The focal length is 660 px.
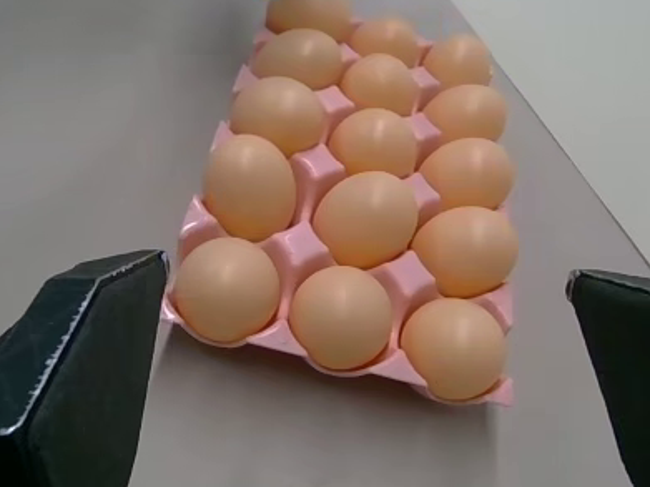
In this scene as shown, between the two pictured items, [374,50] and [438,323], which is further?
[374,50]

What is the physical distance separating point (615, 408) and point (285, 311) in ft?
0.534

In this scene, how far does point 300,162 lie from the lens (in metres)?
0.288

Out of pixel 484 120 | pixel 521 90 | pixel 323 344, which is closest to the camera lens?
pixel 323 344

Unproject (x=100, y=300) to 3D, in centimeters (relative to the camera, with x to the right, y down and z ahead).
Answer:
(-2.5, 0.6, 7.4)

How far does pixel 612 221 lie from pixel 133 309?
340mm

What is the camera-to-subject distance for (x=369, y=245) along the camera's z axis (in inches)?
10.39

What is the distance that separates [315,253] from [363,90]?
4.11 inches

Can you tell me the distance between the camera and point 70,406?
65 millimetres

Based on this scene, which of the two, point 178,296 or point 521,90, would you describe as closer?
point 178,296

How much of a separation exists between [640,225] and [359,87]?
18.4 centimetres

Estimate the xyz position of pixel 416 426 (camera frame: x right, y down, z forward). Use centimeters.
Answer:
(3.5, 7.0, 25.4)

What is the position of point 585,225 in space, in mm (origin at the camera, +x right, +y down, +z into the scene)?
(144, -10, 363)

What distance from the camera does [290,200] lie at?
269mm

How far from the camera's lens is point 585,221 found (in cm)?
36.4

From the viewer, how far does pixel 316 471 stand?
0.762 ft

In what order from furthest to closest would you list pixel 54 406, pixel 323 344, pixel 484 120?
pixel 484 120
pixel 323 344
pixel 54 406

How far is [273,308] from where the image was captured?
0.236 m

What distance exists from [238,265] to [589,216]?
8.84 inches

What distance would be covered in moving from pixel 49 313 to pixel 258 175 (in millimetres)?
195

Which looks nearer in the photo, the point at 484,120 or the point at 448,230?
the point at 448,230

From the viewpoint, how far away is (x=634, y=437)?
8.6cm

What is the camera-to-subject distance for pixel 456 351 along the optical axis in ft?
0.769
